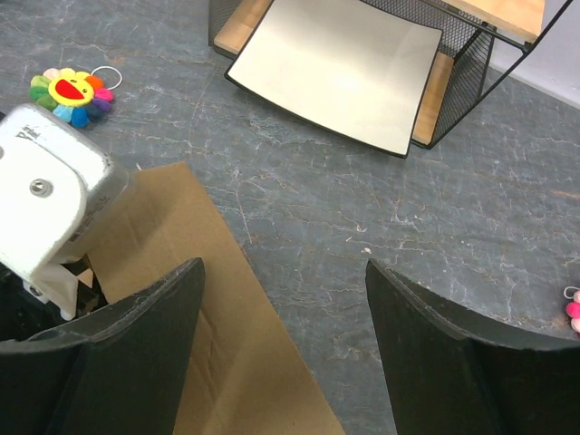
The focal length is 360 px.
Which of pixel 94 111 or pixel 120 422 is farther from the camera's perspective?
pixel 94 111

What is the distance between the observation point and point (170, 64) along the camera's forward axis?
1.345ft

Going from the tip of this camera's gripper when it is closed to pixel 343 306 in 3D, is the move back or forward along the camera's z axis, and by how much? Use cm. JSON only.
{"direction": "forward", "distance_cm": 20.0}

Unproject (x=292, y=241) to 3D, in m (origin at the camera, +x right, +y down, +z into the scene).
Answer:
(0.004, 0.024, 0.363)

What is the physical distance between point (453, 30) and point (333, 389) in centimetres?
45.9

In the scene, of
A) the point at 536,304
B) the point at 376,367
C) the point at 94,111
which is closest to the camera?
the point at 376,367

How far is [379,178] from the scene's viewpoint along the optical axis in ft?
1.342

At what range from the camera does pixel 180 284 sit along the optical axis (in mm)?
120

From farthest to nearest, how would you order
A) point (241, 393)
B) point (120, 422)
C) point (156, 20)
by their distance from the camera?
point (156, 20)
point (241, 393)
point (120, 422)

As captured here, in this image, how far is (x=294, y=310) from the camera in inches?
13.34

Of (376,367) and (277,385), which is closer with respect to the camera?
(277,385)

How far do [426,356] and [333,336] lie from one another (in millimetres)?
264

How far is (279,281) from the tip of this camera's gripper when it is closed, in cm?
20.1

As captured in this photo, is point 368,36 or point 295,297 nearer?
point 295,297

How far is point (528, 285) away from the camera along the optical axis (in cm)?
39.7

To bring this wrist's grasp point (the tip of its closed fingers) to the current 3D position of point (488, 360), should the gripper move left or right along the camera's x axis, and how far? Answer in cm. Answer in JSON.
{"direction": "right", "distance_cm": 3.6}

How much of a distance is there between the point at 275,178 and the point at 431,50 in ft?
0.876

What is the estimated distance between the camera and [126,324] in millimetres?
82

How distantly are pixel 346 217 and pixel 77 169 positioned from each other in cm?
30.2

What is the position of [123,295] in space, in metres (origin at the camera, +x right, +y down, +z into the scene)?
(-0.065, 0.031, 0.139)

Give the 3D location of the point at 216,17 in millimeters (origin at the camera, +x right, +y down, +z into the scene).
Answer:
(-81, -227, 397)

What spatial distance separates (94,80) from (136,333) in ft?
1.235

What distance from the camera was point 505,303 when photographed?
0.384m

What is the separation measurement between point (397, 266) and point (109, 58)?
1.297 ft

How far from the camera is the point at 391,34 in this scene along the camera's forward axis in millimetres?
452

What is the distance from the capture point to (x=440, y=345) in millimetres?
78

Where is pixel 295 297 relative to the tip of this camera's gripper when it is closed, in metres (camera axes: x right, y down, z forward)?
(0.009, 0.056, 0.194)
